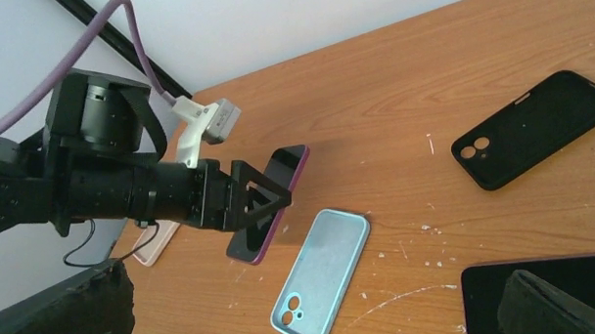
To push the phone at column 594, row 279 aside, should the gripper travel along the left or right part of the frame?
Options: left | right
=> right
Which way, right or left, should a helper shove the phone, as seen by the camera, so the gap between it and the gripper grows?
Options: left | right
=> right
